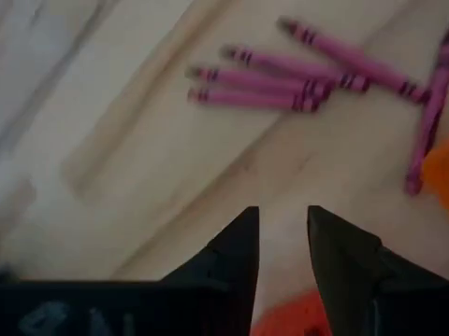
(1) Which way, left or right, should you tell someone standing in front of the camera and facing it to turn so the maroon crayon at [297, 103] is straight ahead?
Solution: left
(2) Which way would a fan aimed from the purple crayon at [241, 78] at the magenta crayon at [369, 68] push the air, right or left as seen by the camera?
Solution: right
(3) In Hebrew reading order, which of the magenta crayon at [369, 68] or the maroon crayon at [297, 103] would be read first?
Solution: the magenta crayon
